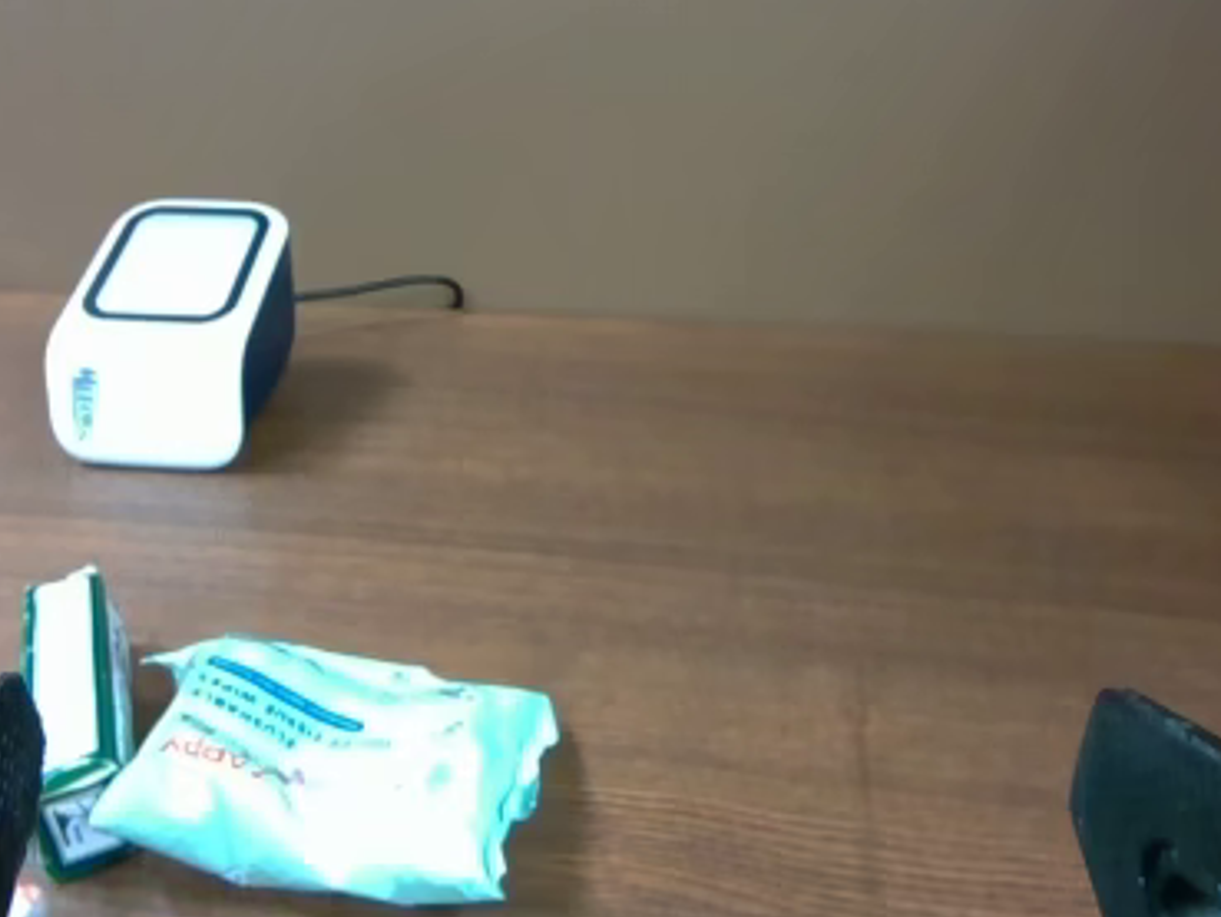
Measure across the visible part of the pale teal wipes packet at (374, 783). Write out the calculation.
True size: about 10.5 cm
Opposite edges: (144, 743), (531, 811)
Size in pixels = sqrt((531 - 144)^2 + (811 - 743)^2) = 393 px
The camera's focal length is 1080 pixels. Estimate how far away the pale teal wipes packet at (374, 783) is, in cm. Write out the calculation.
Depth = focal length * true size / size in pixels = 1080 * 10.5 / 393 = 28.9 cm
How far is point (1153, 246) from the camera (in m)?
0.586
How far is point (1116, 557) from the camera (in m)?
0.424
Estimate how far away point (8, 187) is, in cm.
64.2
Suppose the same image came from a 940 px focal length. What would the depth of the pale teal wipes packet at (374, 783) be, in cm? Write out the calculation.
Depth = focal length * true size / size in pixels = 940 * 10.5 / 393 = 25.1 cm
